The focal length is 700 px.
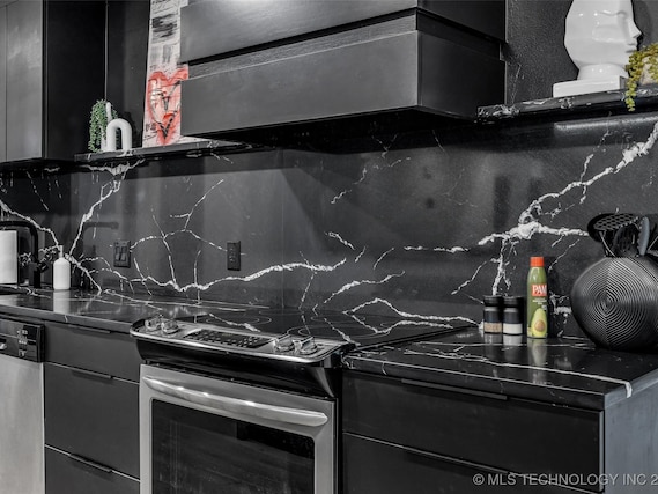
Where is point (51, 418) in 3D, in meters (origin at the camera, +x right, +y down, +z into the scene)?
(-1.03, 0.63, 2.57)

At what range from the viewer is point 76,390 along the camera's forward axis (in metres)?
2.47

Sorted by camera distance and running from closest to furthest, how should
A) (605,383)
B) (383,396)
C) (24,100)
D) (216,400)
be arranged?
(605,383)
(383,396)
(216,400)
(24,100)

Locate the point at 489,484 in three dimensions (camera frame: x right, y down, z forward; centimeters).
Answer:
(33, 48, 143)

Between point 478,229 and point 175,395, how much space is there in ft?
3.41

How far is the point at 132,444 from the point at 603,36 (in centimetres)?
186

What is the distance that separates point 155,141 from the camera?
3.05m

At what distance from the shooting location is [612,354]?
1.69m

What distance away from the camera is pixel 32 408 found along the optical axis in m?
2.63

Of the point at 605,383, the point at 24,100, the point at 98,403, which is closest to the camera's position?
the point at 605,383

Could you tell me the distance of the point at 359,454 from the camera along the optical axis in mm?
1657

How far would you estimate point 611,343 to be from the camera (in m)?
1.73

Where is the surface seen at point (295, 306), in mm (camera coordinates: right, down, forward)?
(-127, 223, 2646)

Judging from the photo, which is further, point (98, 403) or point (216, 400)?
point (98, 403)

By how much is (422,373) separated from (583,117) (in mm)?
912

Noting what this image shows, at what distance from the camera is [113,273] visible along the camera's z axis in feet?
11.0

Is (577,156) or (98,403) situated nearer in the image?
(577,156)

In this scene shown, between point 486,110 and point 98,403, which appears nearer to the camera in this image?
point 486,110

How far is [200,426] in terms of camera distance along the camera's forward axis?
6.64 feet

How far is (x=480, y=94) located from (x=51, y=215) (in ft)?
8.45

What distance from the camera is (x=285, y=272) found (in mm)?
2667

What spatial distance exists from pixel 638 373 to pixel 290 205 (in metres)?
1.48

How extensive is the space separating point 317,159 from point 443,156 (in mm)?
530
